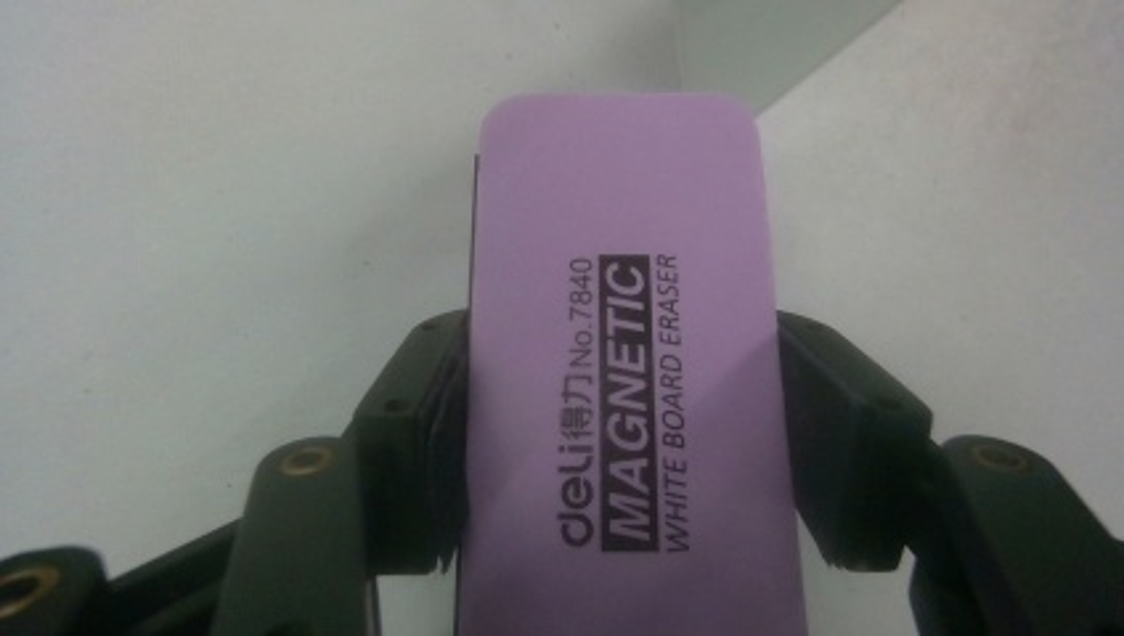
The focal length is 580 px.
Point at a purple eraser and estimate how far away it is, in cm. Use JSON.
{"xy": [629, 536], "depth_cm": 7.4}
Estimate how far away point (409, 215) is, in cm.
16.6
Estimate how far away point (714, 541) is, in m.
0.074
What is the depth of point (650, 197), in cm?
8.3
